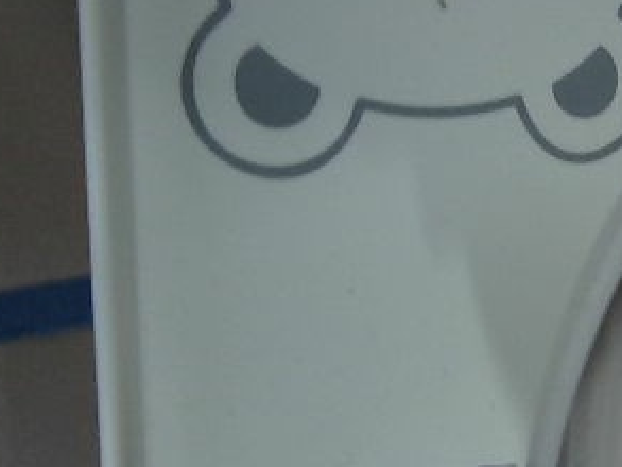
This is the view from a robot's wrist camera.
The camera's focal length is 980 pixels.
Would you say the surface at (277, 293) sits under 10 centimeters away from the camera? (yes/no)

No

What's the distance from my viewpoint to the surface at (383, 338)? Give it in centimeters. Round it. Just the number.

21

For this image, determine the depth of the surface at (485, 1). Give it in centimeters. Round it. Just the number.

21

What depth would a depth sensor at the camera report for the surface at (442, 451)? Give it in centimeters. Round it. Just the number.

22

